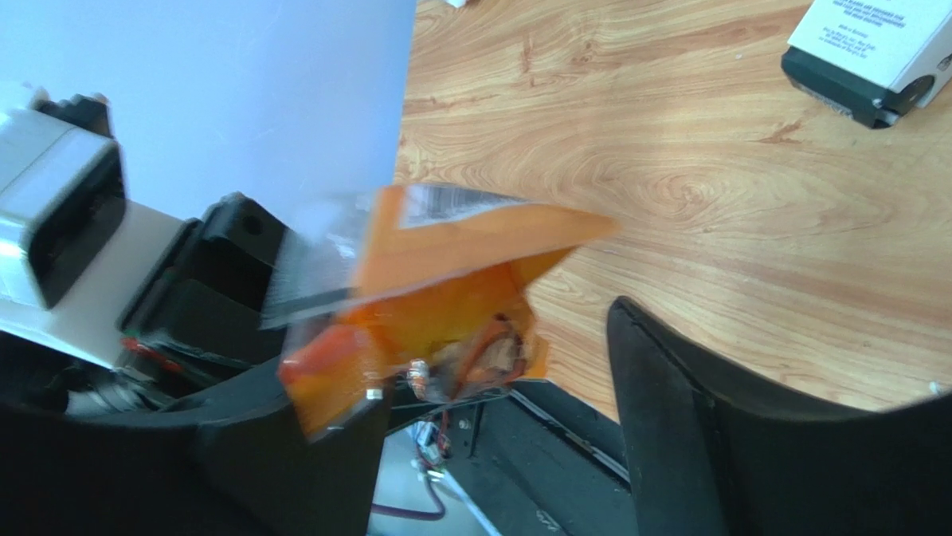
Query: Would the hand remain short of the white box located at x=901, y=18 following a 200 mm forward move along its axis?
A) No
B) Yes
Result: A)
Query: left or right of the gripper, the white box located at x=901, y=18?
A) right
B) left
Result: A)
